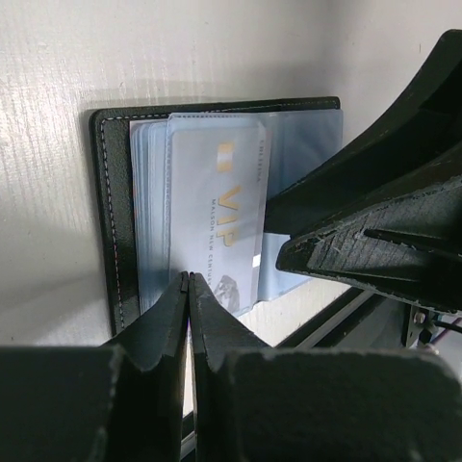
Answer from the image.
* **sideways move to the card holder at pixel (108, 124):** 2.5 cm to the left
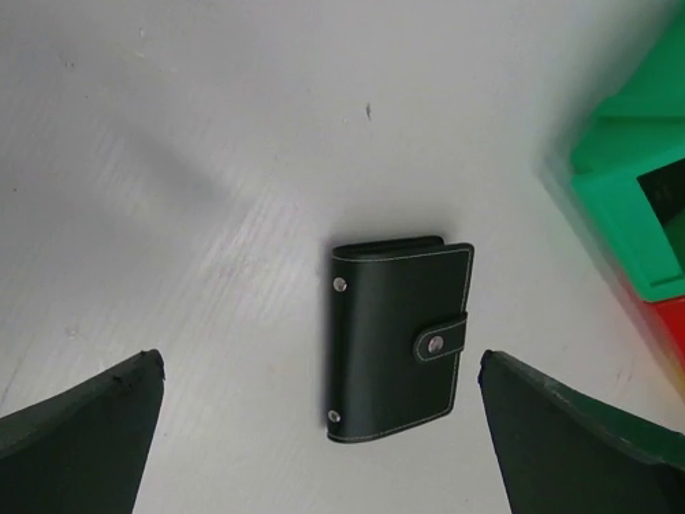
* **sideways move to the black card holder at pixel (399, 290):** 3.8 cm to the right
